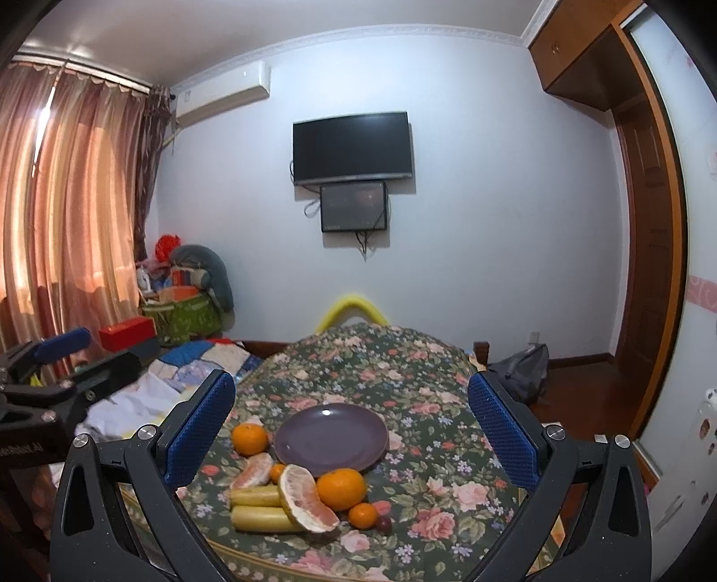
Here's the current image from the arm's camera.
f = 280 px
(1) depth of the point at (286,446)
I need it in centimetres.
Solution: 41.7 cm, roughly.
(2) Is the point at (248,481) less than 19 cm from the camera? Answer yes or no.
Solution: no
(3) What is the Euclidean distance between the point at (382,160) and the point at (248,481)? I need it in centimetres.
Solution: That's roughly 160.7 cm.
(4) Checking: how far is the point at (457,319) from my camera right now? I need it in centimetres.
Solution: The point at (457,319) sits about 167.1 cm away.
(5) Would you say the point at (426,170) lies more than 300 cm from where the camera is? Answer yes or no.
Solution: no
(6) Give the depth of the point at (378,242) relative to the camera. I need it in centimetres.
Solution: It's 165.7 cm away.
